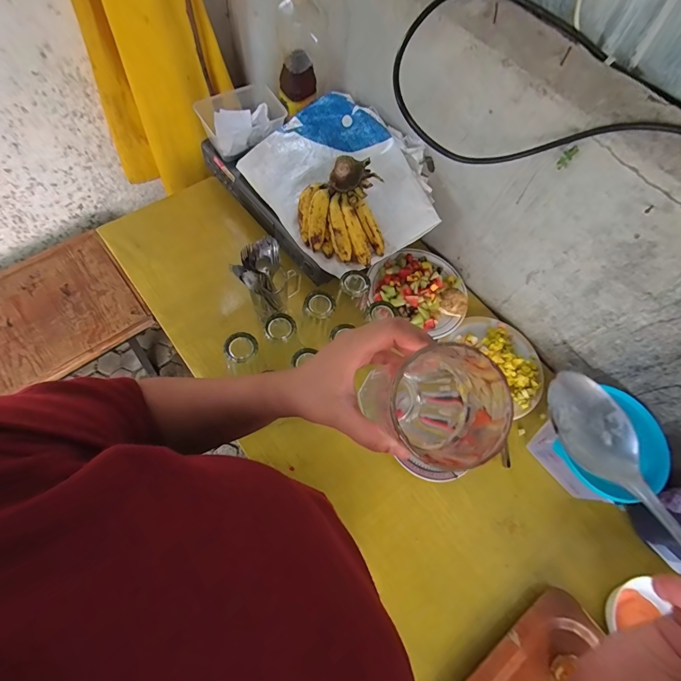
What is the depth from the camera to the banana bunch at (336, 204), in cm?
67.5
